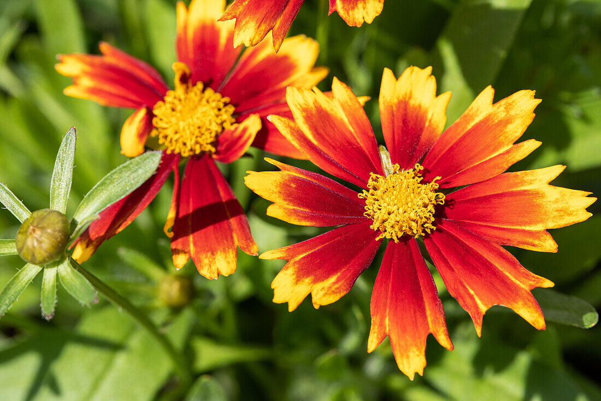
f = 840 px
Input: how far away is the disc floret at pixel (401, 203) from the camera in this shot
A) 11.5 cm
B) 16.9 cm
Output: A
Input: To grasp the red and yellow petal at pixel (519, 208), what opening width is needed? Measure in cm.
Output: 1.0 cm.
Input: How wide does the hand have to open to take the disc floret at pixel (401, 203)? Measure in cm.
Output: 1.1 cm.
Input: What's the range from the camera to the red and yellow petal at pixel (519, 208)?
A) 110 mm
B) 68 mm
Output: A
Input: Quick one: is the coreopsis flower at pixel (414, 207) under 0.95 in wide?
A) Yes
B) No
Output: B
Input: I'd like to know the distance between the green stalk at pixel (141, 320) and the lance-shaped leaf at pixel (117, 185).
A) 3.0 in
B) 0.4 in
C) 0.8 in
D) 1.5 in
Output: C
